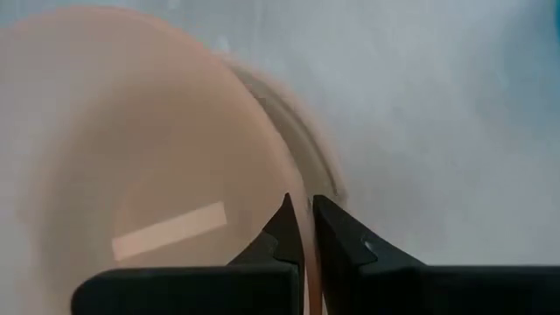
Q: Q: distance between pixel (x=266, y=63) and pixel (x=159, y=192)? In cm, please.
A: About 12.3 centimetres
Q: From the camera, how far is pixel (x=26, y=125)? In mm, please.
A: About 139 millimetres
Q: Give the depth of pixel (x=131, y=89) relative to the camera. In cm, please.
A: About 13.6 centimetres
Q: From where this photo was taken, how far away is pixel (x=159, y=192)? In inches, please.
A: About 6.0 inches
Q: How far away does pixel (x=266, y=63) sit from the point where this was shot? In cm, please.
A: About 21.6 centimetres
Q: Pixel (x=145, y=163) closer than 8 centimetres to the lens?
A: No
